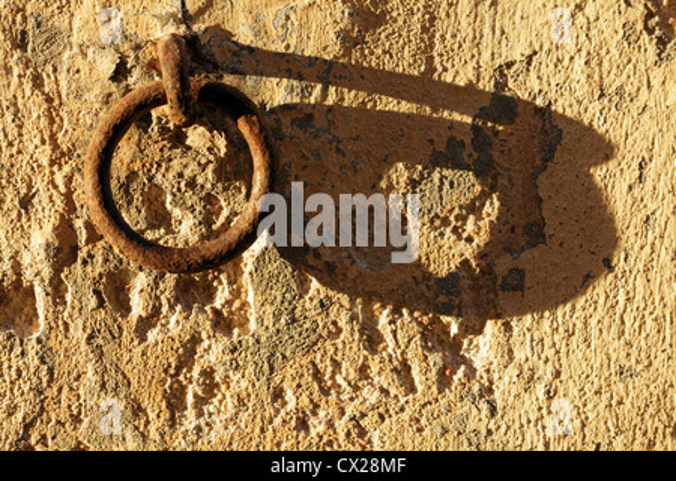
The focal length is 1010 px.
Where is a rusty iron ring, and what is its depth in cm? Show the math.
Pixel: (105, 194)
Edge pixels: (117, 250), (244, 95)
Span in pixels = √((244 − 117)² + (250 − 95)²) = 200 px
Actual span ≈ 12.0 cm
Distance = focal length × actual span / span in pixels = 1010 × 12.0 / 200 = 60.6 cm
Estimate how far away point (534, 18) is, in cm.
65.4
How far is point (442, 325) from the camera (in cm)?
66.7
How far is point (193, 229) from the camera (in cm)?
66.7
